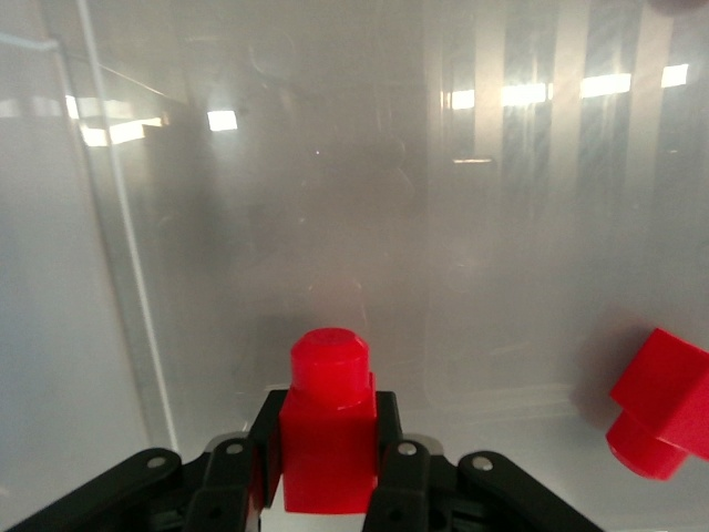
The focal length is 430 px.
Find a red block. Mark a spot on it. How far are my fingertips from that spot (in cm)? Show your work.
Where the fingertips would meet: at (331, 433), depth ≈ 16.4 cm
Red block: at (328, 412), depth ≈ 13.5 cm
Forward = object depth − fingertip depth = 13.5 − 16.4 = -2.9 cm
Right of the fingertips ≈ 0.1 cm
Down from the fingertips ≈ -1.7 cm
Distance = √(forward² + right² + down²) = √((-2.9)² + 0.1² + (-1.7)²) = 3.4 cm
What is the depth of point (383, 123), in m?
0.16
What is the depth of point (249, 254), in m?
0.17
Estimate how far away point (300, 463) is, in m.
0.14
